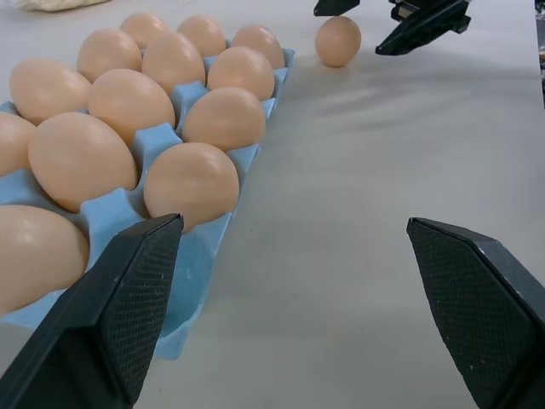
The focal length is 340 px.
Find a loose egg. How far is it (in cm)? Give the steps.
Location: (338, 41)
Edge pixels: (315, 41), (360, 41)
Size in pixels = 360 − 315 = 45 px
Real size ≈ 3.8 cm
Depth = focal length × real size / size in pixels = 340 × 3.8 / 45 = 28.7 cm
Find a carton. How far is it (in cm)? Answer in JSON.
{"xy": [200, 248], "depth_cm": 12.9}
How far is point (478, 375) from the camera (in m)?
0.069
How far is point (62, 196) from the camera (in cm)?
13.3
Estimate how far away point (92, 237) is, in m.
0.123
